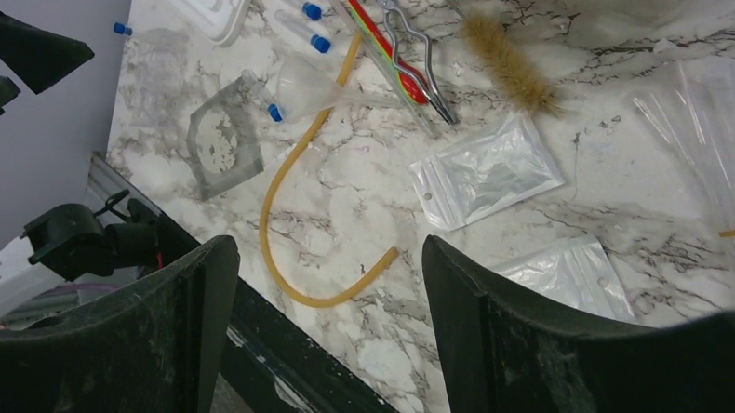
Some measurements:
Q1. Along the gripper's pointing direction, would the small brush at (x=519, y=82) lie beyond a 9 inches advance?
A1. no

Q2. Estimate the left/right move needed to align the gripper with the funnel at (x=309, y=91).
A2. 1.1 inches to the left

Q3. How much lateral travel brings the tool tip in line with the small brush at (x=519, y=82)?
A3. 4.9 inches to the right

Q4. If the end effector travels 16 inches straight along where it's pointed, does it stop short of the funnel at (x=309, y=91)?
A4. no

